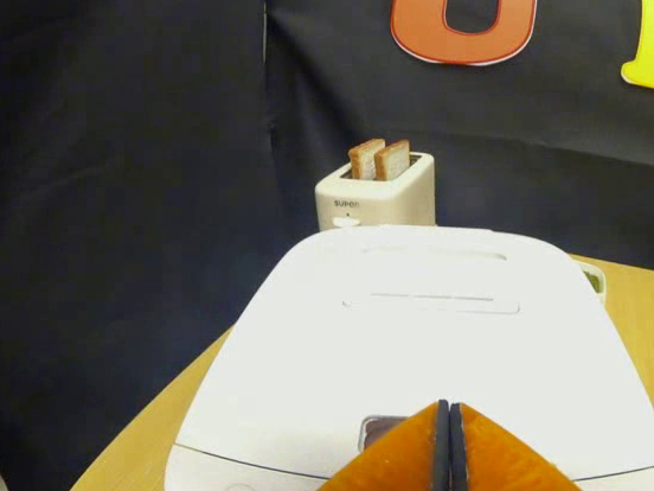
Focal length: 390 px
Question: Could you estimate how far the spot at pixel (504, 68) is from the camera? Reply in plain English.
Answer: The spot at pixel (504, 68) sits 54.1 cm from the camera.

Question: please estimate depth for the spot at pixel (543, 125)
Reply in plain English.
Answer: The spot at pixel (543, 125) lies at roughly 54.6 cm from the camera.

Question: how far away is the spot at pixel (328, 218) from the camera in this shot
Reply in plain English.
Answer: The camera is separated from the spot at pixel (328, 218) by 47.8 cm.

